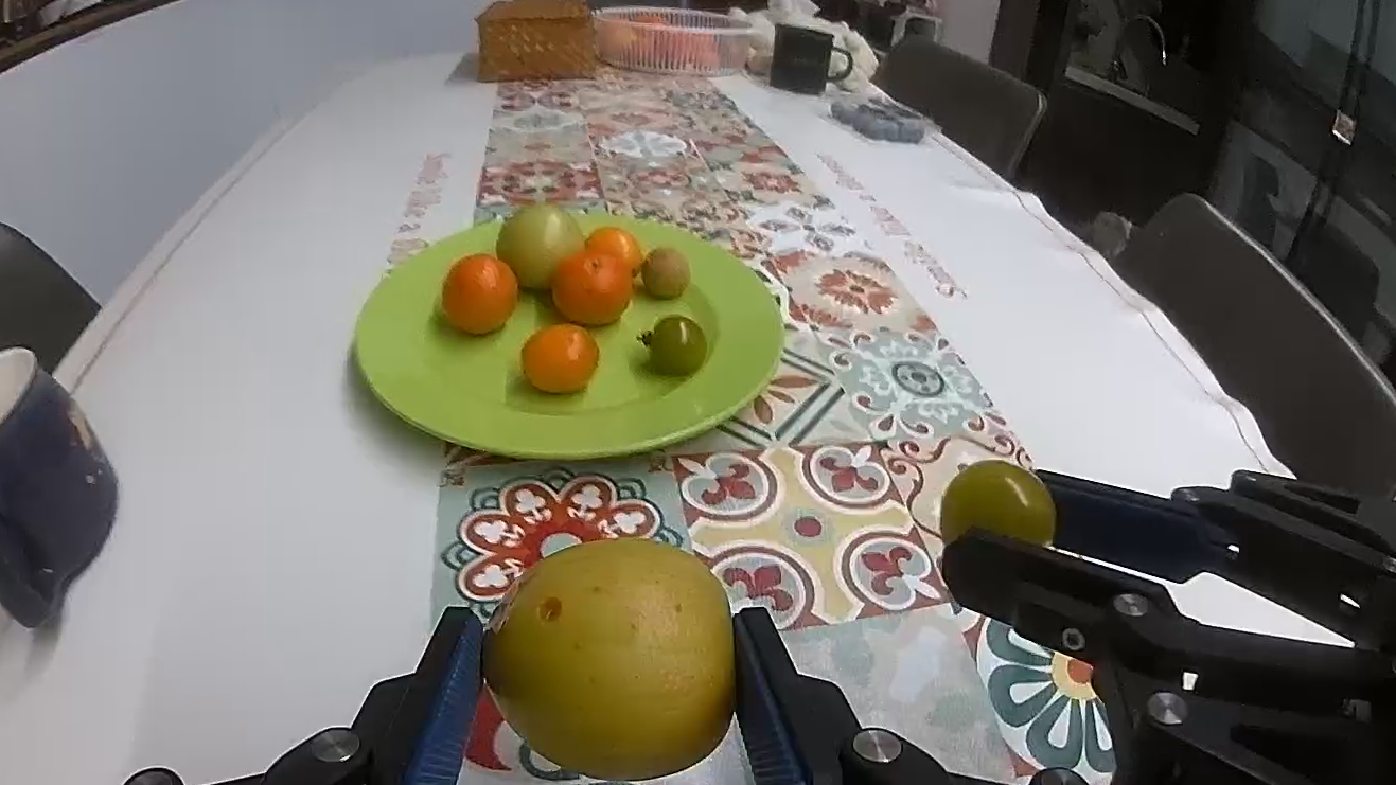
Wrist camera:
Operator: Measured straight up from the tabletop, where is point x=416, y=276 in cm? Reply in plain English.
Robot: Measured up from the tabletop, point x=416, y=276 is at 2.0 centimetres.
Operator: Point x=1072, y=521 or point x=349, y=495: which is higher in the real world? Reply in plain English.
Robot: Of point x=1072, y=521 and point x=349, y=495, point x=1072, y=521 is higher.
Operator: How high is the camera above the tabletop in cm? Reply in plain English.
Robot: The lens's height over the tabletop is 20.5 centimetres.
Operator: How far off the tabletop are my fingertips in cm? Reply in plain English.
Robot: The tool tip's height over the tabletop is 8.7 centimetres.
